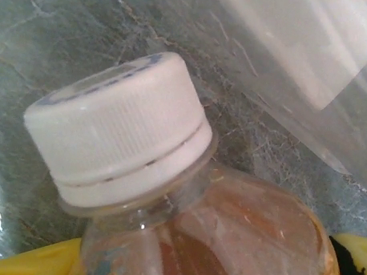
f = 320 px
Query: What's the distance from my viewpoint to the spot at pixel (32, 236)?
A: 98 millimeters B: 139 millimeters
Result: A: 98 millimeters
Query: What's nearer the camera in this picture, the spot at pixel (146, 12) or the white-capped bottle seen at (195, 235)?
A: the white-capped bottle seen at (195, 235) B: the spot at pixel (146, 12)
Result: A: the white-capped bottle seen at (195, 235)
Query: Please determine how far apart the white-capped bottle seen at (195, 235) and the spot at pixel (32, 236) are.
A: 59 millimeters B: 99 millimeters
Result: A: 59 millimeters
Query: Depth to the spot at pixel (77, 255), please.
A: 82 millimeters B: 51 millimeters C: 132 millimeters D: 32 millimeters
Result: A: 82 millimeters
Query: Say the depth of the spot at pixel (95, 74).
A: 46 millimeters B: 24 millimeters C: 88 millimeters
Result: C: 88 millimeters
Query: Depth order question: does the spot at pixel (75, 232) come after the spot at pixel (239, 270) going away from the camera?
A: No B: Yes
Result: B: Yes
Query: what depth is the spot at pixel (35, 177) at
A: 55 millimeters B: 93 millimeters
Result: B: 93 millimeters
Query: Measure the straight-line distance from the spot at pixel (77, 255) to the spot at pixel (239, 270).
A: 44 millimeters B: 24 millimeters C: 7 millimeters D: 13 millimeters
Result: A: 44 millimeters
